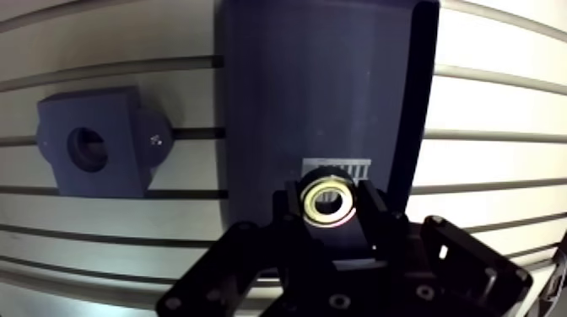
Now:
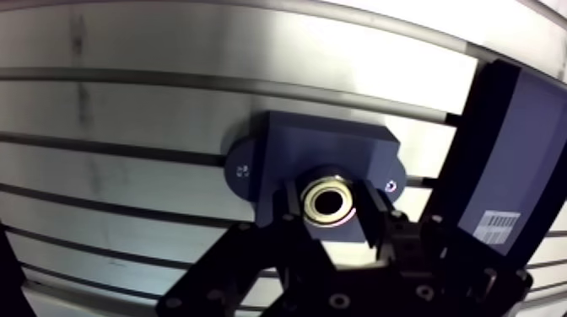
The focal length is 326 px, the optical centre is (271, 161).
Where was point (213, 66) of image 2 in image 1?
[19, 71]
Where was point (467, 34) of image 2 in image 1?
out of view
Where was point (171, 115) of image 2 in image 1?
[9, 111]
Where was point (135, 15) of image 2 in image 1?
out of view
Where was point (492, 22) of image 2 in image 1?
out of view
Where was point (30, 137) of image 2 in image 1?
out of view
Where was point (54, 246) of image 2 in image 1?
out of view
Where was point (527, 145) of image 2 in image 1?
[331, 69]
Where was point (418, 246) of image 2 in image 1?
on the gripper
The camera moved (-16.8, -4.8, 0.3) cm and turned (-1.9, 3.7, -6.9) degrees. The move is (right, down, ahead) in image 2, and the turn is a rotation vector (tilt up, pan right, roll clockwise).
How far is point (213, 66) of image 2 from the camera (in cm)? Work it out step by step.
In image 1: (19, 71)
Lens distortion: too large to triangulate
Depth by eye ≈ 17.3 cm
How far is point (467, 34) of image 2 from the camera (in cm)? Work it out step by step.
In image 1: out of view, so can't triangulate
Depth by eye ≈ 16.4 cm
